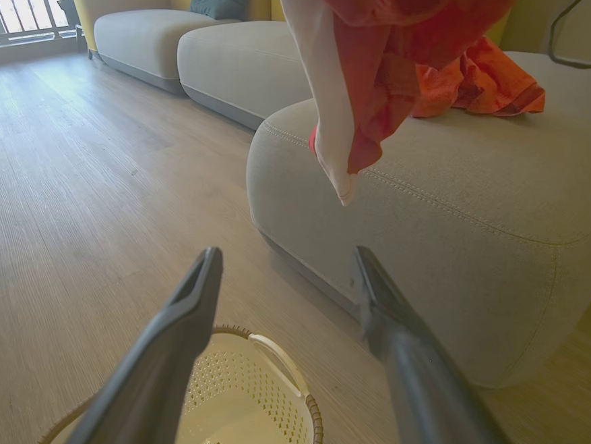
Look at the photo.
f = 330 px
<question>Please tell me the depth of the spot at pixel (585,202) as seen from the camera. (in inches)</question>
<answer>14.8</answer>
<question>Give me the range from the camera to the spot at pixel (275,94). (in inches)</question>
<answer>44.4</answer>
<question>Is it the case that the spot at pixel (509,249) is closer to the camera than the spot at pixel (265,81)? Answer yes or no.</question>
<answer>Yes</answer>
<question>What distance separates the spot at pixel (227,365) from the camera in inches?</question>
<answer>19.8</answer>
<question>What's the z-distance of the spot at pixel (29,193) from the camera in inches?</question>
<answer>40.5</answer>
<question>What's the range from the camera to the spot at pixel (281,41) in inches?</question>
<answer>45.3</answer>
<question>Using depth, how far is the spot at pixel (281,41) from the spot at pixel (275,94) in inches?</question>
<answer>8.0</answer>
